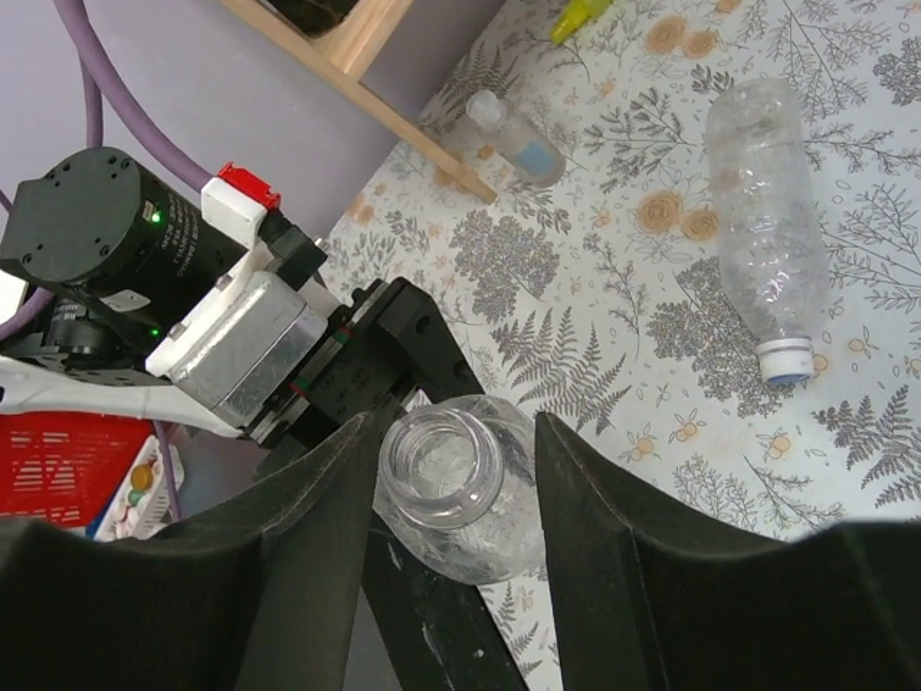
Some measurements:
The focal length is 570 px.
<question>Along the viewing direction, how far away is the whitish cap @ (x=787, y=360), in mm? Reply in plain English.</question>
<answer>In this image, the depth of the whitish cap @ (x=787, y=360) is roughly 349 millimeters.</answer>
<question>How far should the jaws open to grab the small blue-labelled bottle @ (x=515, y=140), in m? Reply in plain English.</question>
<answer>From the image, the width of the small blue-labelled bottle @ (x=515, y=140) is estimated at 0.039 meters.</answer>
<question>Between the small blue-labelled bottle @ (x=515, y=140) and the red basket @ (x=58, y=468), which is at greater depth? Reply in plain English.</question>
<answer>Of the two, the small blue-labelled bottle @ (x=515, y=140) and the red basket @ (x=58, y=468), the farther is the red basket.</answer>
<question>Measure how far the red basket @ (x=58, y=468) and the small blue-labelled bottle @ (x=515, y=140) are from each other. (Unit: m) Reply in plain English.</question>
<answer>Taking depth into account, the red basket @ (x=58, y=468) and the small blue-labelled bottle @ (x=515, y=140) are 0.897 meters apart.</answer>
